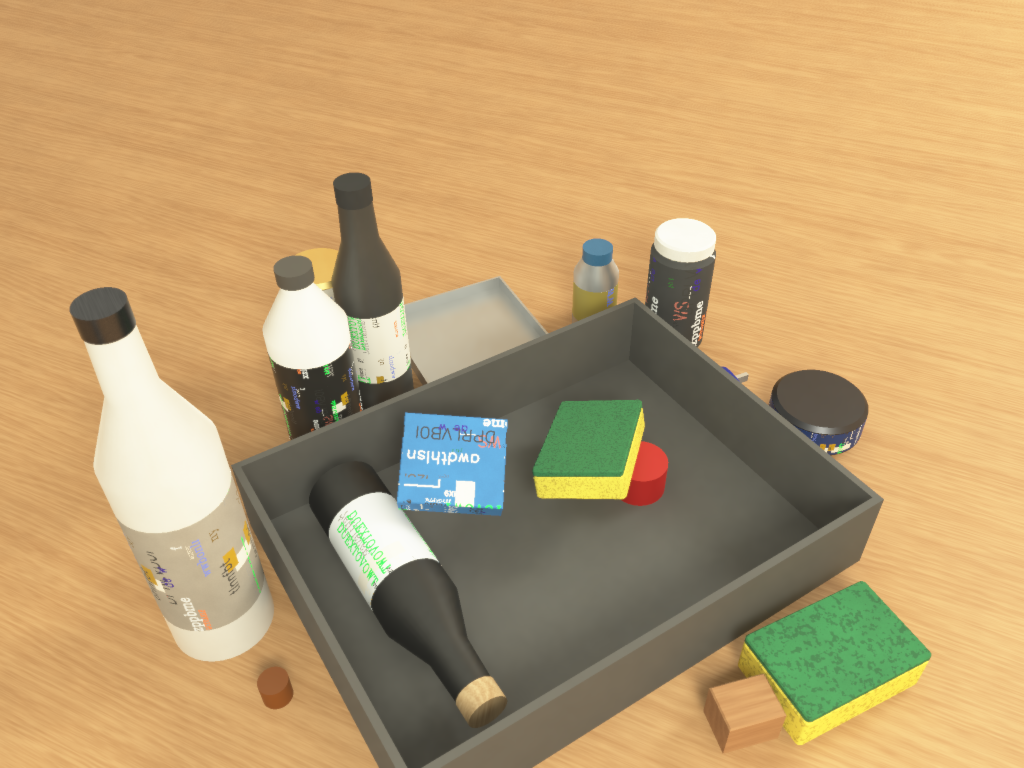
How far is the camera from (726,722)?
0.593m

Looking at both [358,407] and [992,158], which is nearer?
[358,407]

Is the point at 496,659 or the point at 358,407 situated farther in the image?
the point at 358,407

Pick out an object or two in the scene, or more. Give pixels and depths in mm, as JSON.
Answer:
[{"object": "block", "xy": [744, 713], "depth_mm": 597}]

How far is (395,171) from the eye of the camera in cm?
120.3

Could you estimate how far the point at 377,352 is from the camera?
80.8 centimetres

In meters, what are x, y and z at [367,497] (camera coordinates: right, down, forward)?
(-0.112, 0.088, 0.701)

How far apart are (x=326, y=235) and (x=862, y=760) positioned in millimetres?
793

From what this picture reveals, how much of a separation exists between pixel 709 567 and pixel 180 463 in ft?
1.341

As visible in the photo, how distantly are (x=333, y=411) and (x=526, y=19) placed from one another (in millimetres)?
1070

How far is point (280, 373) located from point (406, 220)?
1.367 ft

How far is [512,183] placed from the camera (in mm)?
1175

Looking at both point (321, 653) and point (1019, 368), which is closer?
point (321, 653)

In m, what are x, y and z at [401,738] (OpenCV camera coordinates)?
(-0.075, 0.242, 0.619)

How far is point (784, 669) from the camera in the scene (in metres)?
0.615

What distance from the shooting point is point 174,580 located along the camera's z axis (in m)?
0.601

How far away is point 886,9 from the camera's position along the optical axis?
1.606 m

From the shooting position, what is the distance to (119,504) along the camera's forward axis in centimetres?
55.5
